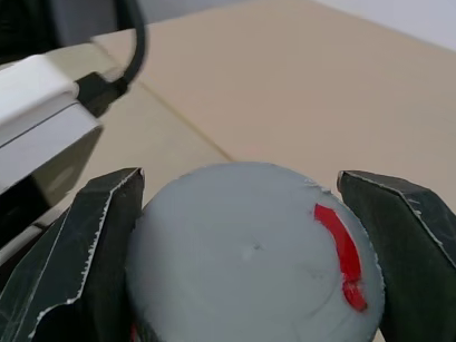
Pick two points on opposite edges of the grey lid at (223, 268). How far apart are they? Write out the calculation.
Physical size: about 4.5 cm
Edge pixels: (130, 237), (381, 321)
Size in pixels = sqrt((381 - 130)^2 + (321 - 237)^2) = 265 px
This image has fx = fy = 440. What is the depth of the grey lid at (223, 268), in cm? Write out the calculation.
Depth = focal length * physical size / size in pixels = 440 * 4.5 / 265 = 7.5 cm
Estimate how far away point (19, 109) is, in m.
0.110
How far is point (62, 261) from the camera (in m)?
0.064
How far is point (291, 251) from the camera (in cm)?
7.5
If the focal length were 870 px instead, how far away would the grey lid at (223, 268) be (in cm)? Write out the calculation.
Depth = focal length * physical size / size in pixels = 870 * 4.5 / 265 = 14.8 cm
